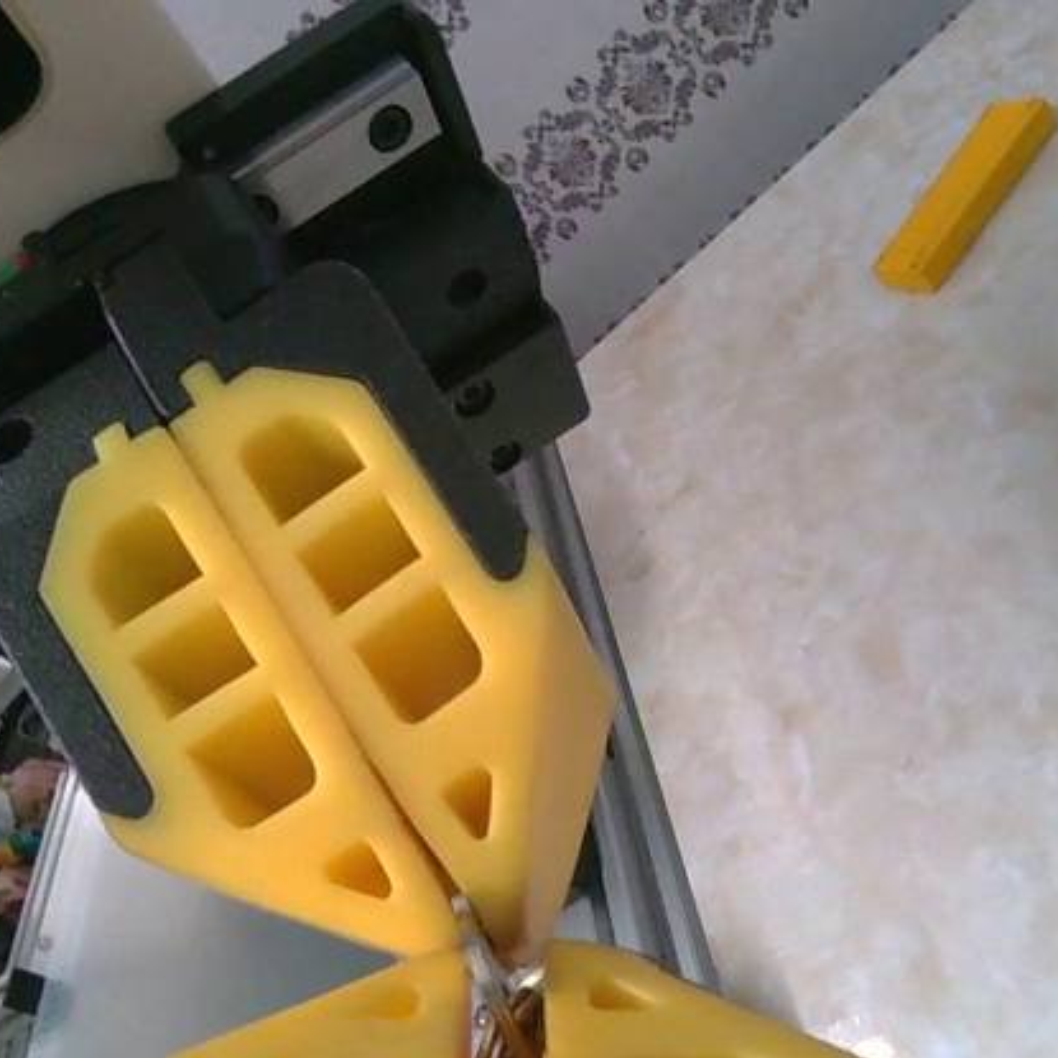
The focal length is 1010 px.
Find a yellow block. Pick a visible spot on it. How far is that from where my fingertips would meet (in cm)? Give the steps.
Where the fingertips would meet: at (499, 1001), depth: about 9.3 cm
Yellow block: at (1010, 133), depth: about 42.2 cm
Ahead = object depth - fingertip depth = 42.2 - 9.3 = 32.9 cm
Right of the fingertips: about 22.0 cm
Down from the fingertips: about -24.3 cm
Straight-line distance = sqrt(ahead^2 + right^2 + down^2) = sqrt(32.9^2 + 22.0^2 + (-24.3)^2) = 46.4 cm
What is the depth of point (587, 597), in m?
0.494
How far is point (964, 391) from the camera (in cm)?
38.8
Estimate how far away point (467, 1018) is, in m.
0.078
